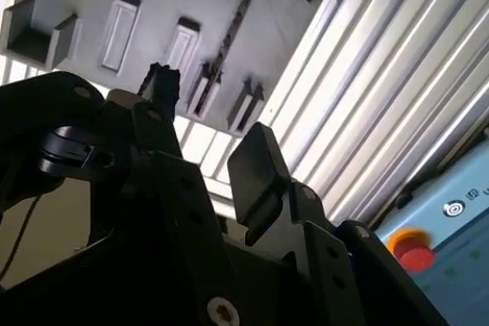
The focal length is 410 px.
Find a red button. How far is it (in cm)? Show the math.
Position in the image: (413, 253)
Edge pixels: (403, 238), (424, 268)
Apparent size = √((424 - 403)² + (268 - 238)²) = 37 px
Actual size ≈ 2.9 cm
Distance = focal length · actual size / apparent size = 410 · 2.9 / 37 = 32.1 cm
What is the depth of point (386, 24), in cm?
30.4
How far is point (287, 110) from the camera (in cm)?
34.3
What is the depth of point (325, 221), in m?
0.11
